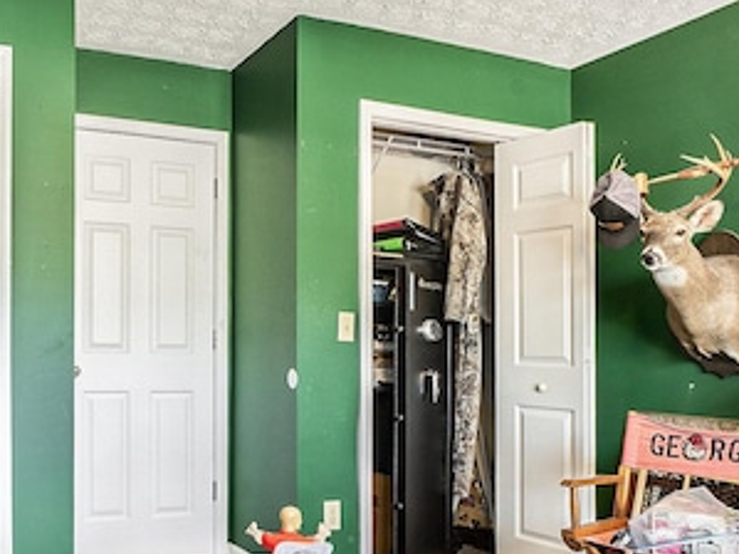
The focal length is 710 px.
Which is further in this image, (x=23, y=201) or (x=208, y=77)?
(x=208, y=77)

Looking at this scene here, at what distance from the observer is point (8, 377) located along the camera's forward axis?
7.98 ft

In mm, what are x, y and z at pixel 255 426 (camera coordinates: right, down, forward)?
(-572, 753, 3465)

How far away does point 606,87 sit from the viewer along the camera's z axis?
3.99 meters

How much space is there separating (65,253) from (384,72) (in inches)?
69.4

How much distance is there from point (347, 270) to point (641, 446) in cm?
142

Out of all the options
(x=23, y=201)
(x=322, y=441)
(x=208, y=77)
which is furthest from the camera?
(x=208, y=77)

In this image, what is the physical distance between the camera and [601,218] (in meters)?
3.23

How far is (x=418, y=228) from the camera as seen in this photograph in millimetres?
3898

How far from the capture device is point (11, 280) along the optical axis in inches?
97.7

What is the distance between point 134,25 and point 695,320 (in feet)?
8.85

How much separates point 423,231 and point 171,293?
53.6 inches

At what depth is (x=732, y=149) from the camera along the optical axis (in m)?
3.46

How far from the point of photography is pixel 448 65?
3764 mm

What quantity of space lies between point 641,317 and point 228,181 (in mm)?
2100

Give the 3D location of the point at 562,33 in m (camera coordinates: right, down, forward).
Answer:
(0.84, -1.11, 3.73)

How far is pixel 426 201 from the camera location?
14.4 feet

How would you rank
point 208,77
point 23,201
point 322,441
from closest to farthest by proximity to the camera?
point 23,201 < point 322,441 < point 208,77

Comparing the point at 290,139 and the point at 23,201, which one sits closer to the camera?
the point at 23,201

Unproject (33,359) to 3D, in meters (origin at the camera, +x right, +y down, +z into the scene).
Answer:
(-1.29, 0.31, 2.51)

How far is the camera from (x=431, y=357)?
3724 millimetres

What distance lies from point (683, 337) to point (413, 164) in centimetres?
172

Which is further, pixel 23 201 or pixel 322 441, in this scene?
pixel 322 441
